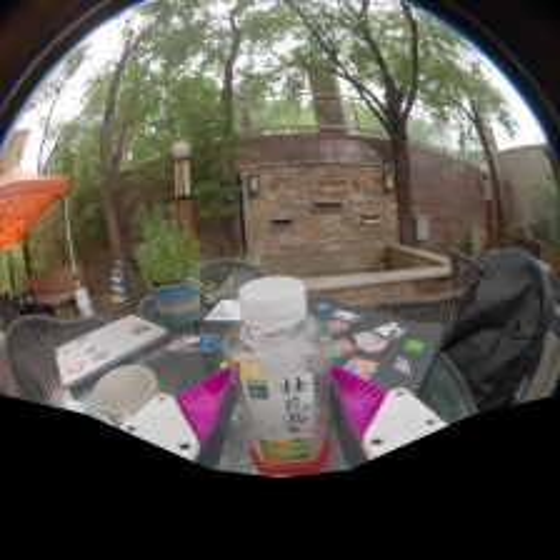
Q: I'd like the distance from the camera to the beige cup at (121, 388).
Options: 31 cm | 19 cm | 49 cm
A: 19 cm
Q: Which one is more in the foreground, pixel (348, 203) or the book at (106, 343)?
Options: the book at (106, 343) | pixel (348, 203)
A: the book at (106, 343)
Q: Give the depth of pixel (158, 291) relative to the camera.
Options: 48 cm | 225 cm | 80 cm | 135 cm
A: 48 cm
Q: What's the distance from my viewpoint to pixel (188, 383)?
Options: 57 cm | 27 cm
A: 27 cm
